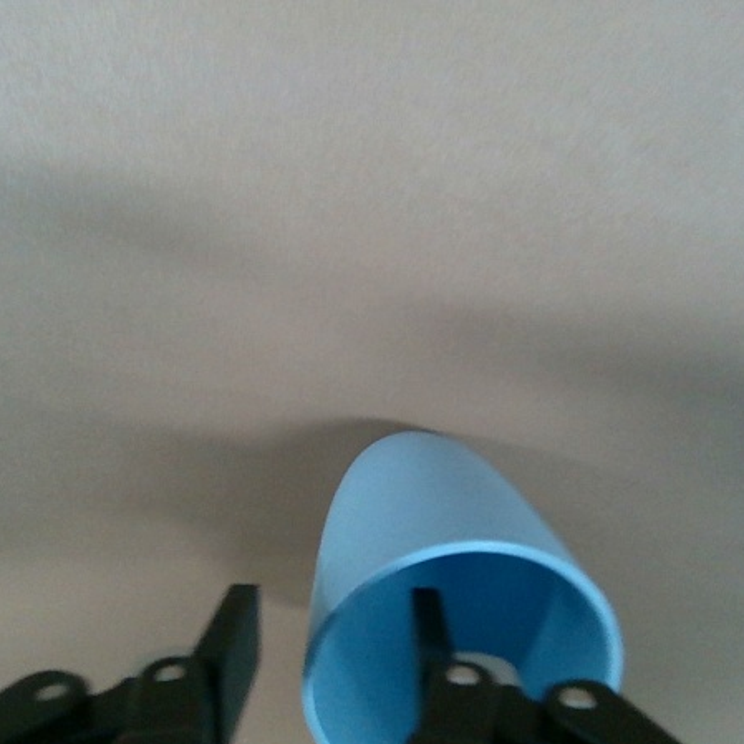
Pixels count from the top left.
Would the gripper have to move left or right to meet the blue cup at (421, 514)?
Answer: From what I can see, right.
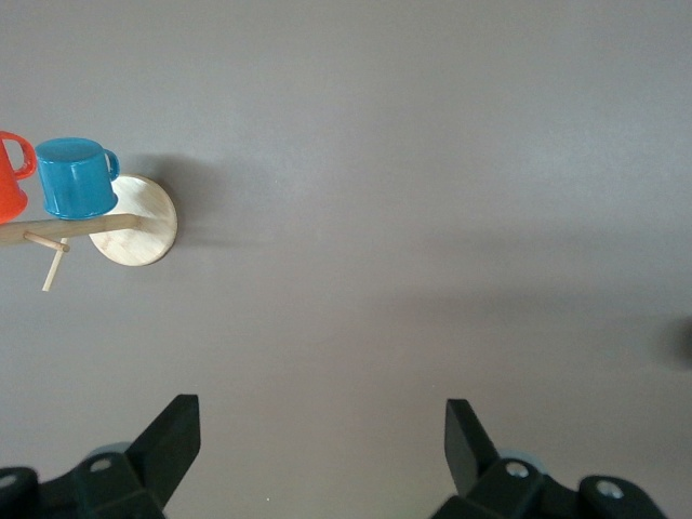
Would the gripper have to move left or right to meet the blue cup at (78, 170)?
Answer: From what I can see, left.
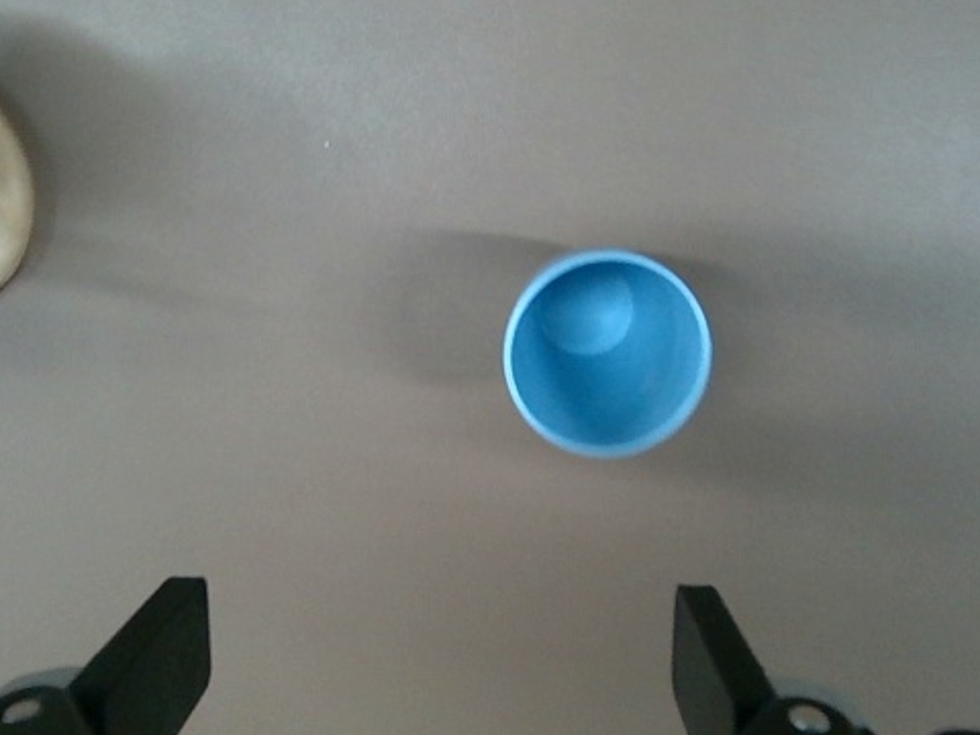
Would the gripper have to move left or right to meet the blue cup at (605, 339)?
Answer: From what I can see, right.
